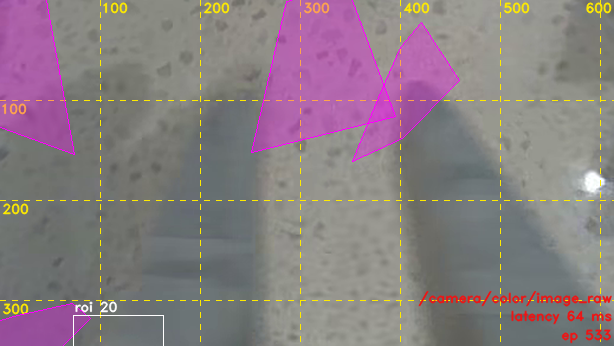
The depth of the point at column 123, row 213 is 19.1 cm.
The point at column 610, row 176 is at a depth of 20.5 cm.
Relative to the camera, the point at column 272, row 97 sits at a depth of 18.1 cm.
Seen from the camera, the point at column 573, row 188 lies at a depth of 20.5 cm.
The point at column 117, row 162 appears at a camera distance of 18.4 cm.
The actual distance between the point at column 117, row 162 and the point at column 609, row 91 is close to 12.1 cm.
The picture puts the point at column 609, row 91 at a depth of 19.2 cm.
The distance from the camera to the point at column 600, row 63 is 18.8 cm.
